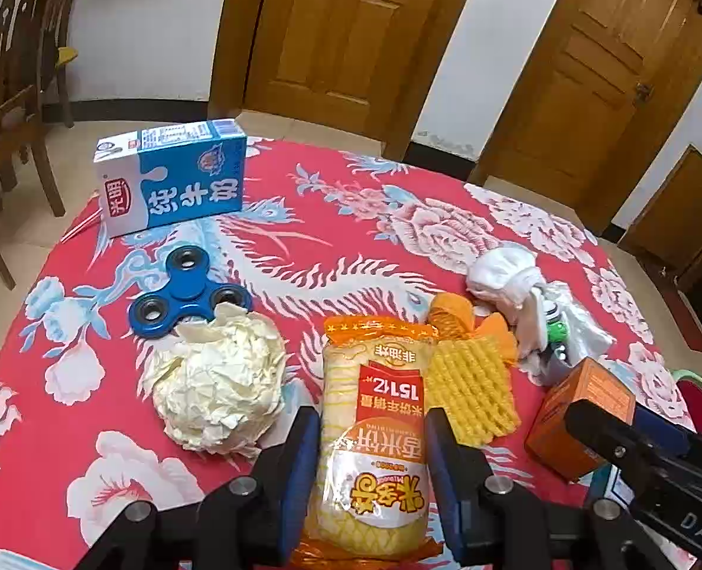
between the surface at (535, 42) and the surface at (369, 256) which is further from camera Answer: I think the surface at (535, 42).
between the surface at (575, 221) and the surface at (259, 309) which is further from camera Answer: I think the surface at (575, 221).
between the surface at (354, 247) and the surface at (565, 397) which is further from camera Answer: I think the surface at (354, 247).
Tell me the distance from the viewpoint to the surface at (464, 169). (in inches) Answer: Approximately 67.4 inches.
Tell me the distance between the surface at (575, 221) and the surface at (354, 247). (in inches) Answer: Looks like 85.2 inches.
